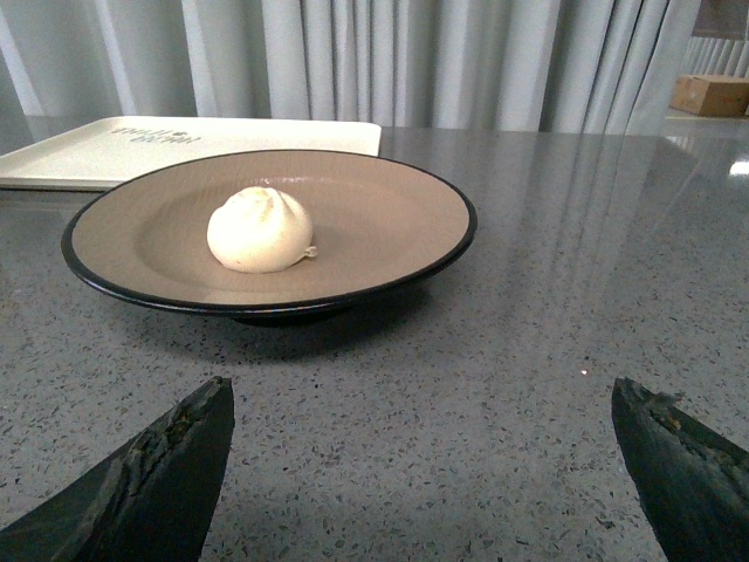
Input: Quick check: width of the bun?
A. 11.9 centimetres
B. 5.5 centimetres
C. 25.7 centimetres
D. 55.7 centimetres
Output: B. 5.5 centimetres
Input: I need to know which of the tray and the plate is farther from the camera.
A. the tray
B. the plate
Output: A. the tray
Input: The bun is how far from the camera?
A. 5.0 centimetres
B. 2.3 centimetres
C. 23.5 centimetres
D. 10.8 centimetres
Output: C. 23.5 centimetres
